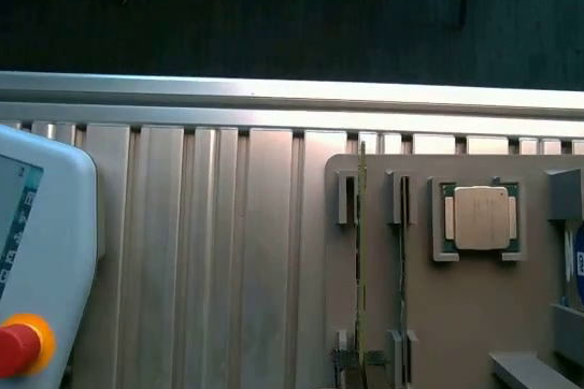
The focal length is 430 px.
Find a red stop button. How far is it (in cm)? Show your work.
Pixel: (19, 344)
Edges: (18, 323), (18, 374)
Apparent size = 374 − 323 = 51 px
Actual size ≈ 2.8 cm
Distance from the camera = focal length × actual size / apparent size = 430 × 2.8 / 51 = 23.6 cm
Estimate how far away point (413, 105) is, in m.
0.316
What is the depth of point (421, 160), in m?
0.304
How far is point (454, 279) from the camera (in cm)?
29.7
